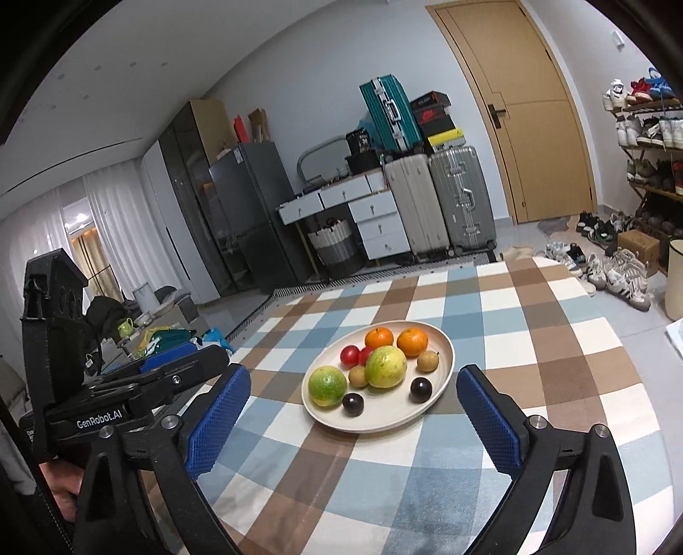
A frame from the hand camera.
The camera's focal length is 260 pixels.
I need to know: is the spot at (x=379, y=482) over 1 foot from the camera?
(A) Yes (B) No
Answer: B
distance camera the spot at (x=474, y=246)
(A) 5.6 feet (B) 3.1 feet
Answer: A
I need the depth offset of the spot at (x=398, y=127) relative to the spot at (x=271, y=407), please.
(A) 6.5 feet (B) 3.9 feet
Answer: B
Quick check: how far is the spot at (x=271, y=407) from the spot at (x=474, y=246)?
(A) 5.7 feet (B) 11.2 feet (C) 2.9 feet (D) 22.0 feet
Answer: A
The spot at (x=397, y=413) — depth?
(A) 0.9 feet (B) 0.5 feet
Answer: A
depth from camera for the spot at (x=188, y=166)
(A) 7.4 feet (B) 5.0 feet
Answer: A
